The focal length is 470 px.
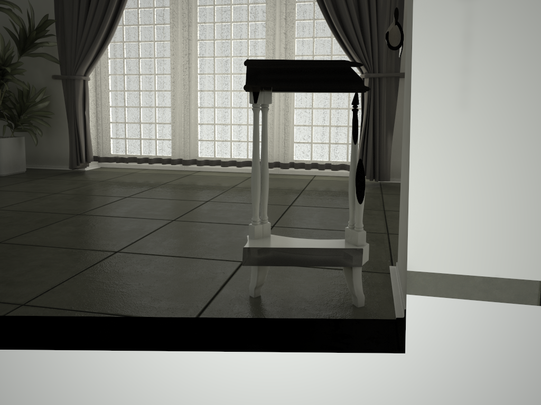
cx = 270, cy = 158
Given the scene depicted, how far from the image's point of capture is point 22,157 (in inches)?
181

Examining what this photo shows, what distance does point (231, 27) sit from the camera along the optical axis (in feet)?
14.2

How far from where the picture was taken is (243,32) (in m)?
4.27

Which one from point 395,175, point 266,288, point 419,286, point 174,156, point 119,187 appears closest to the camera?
point 266,288

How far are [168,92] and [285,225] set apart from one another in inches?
95.4

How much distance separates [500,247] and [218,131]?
3075 mm

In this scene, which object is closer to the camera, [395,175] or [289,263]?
[289,263]

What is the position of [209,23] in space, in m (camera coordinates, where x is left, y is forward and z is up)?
(0.57, 4.38, 1.27)

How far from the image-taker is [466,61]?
1755 millimetres

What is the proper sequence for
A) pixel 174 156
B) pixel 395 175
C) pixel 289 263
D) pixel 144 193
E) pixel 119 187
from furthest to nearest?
pixel 174 156 → pixel 395 175 → pixel 119 187 → pixel 144 193 → pixel 289 263

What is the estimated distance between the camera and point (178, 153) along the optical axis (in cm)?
458

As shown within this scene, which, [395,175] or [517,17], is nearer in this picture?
[517,17]

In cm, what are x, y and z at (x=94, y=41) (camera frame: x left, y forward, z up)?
(163, 432, 108)

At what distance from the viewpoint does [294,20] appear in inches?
177

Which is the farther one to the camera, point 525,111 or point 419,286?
point 419,286

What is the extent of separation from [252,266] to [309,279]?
1.31 ft

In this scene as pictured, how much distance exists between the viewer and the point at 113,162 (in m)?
4.70

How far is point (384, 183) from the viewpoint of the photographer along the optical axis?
4.11 meters

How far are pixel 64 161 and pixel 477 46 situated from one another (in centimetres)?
431

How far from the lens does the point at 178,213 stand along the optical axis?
2.86 m

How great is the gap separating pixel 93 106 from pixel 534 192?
4.13m

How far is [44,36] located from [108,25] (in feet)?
2.11

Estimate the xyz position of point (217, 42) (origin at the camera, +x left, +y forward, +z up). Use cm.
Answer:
(50, 436, 108)
